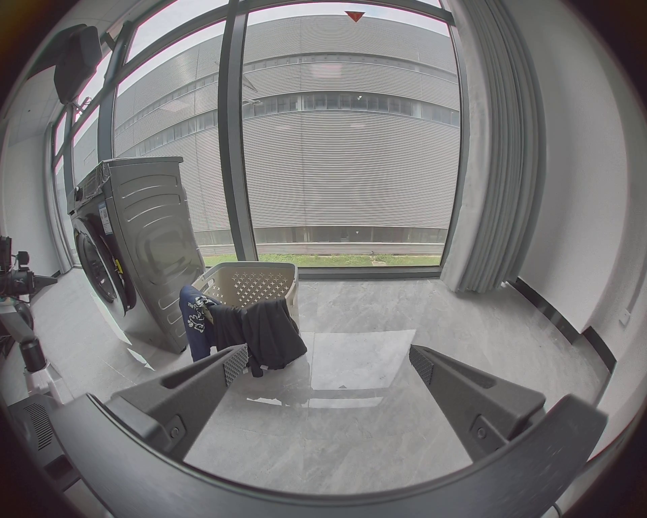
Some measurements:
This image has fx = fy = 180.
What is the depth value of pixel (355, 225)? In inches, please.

Roughly 45.5 inches.

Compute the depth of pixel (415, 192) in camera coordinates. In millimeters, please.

Roughly 1045 millimeters from the viewpoint.

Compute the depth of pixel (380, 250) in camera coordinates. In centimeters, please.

Close to 123.2 centimeters.

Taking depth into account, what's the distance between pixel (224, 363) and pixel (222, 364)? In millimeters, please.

About 2 millimeters.

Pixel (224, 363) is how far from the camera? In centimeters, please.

Roughly 8.0 centimeters from the viewpoint.

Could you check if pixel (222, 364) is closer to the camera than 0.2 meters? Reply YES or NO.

YES

